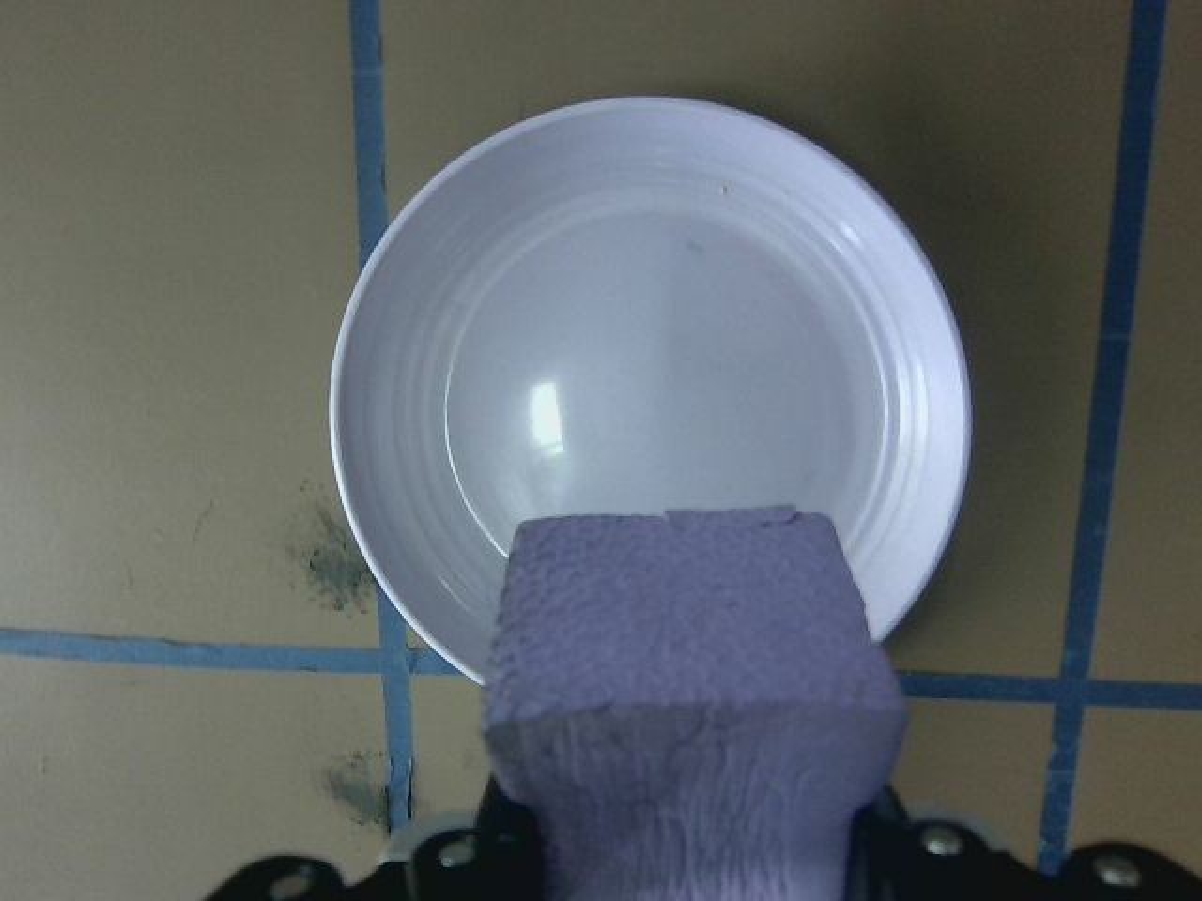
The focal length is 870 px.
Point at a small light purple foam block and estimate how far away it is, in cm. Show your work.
Position in the image: (695, 704)
Opposite edges: (485, 703), (904, 703)
Size in the image = 904 - 485 = 419 px
Real size ~ 5.8 cm
Distance = focal length * real size / size in the image = 870 * 5.8 / 419 = 12.0 cm
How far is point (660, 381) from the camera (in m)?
0.288
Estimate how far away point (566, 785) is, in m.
0.120
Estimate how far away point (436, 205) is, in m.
0.262
